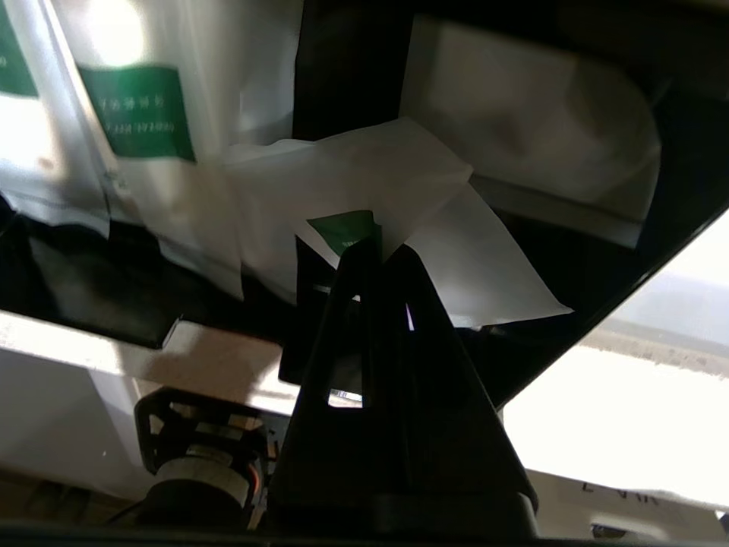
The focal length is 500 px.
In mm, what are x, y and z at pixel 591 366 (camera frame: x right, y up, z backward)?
(106, -43, -235)

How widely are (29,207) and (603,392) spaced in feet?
0.879

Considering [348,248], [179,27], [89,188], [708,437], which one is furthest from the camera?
[708,437]

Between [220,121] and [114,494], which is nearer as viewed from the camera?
[220,121]

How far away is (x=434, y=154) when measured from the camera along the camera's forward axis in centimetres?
12.7

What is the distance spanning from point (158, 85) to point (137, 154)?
0.082 feet

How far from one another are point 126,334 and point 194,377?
128 millimetres

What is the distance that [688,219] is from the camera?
10.9 centimetres

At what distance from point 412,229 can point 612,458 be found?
24.2cm

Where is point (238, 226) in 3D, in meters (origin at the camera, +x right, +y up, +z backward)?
(-0.041, 0.016, -0.158)

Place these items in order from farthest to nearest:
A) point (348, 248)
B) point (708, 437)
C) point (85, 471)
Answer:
point (85, 471) → point (708, 437) → point (348, 248)

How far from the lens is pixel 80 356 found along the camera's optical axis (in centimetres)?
30.0

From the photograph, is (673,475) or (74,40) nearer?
(74,40)

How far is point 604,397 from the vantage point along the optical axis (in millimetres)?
251

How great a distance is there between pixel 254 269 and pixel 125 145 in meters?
0.059

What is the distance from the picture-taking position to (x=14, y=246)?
0.605 feet

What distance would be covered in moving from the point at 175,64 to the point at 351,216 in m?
0.057

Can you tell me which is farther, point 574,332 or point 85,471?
point 85,471

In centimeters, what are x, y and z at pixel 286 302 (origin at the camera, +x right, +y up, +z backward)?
(-3.0, -1.1, -18.6)

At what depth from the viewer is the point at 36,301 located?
17.5cm

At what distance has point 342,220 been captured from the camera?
0.133 meters

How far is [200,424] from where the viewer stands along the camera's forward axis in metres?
0.421

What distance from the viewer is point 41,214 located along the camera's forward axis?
0.182 metres
